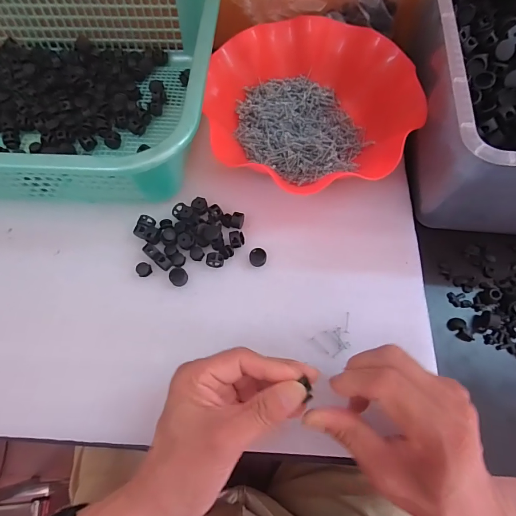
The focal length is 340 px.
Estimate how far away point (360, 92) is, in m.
0.341
